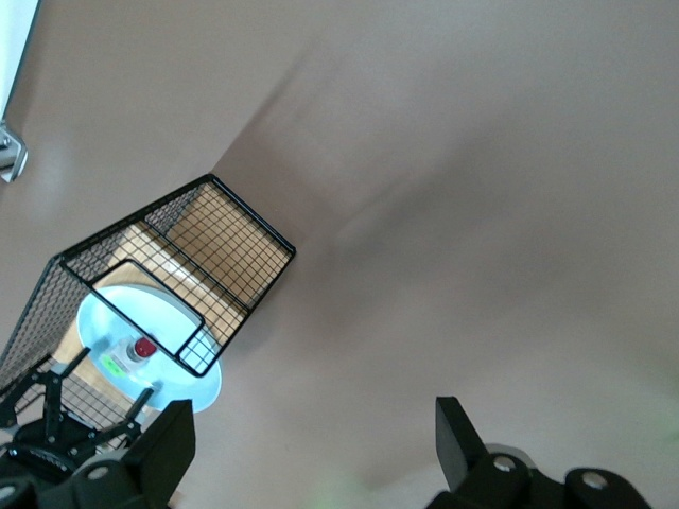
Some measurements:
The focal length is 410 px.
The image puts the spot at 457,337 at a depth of 23 inches.
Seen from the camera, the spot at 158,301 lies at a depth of 17 inches.
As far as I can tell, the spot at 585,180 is 17 inches from the camera.
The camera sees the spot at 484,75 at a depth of 16 inches.
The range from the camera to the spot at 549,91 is 16 inches.
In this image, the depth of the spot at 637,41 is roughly 15 inches.
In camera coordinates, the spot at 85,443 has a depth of 15 inches.
